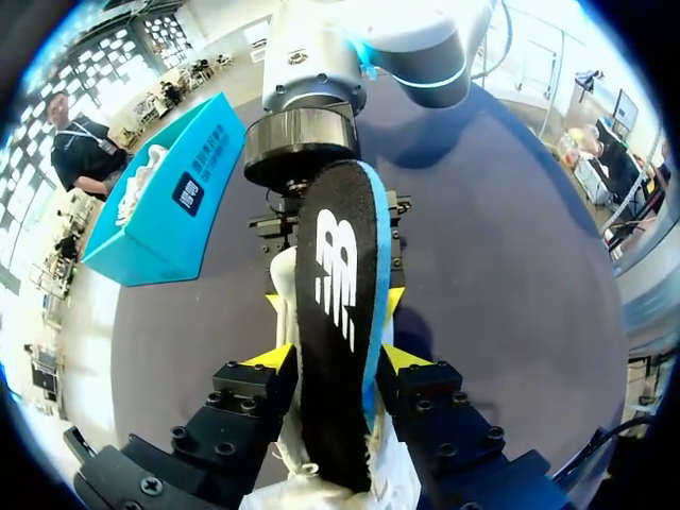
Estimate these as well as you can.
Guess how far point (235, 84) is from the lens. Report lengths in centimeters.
339.6 centimeters
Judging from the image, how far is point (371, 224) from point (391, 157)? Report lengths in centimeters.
27.5 centimeters
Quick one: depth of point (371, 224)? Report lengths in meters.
0.078 meters
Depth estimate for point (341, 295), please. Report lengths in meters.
0.092 meters
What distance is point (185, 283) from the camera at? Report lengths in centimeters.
29.2 centimeters
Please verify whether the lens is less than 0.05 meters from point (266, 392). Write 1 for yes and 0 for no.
0
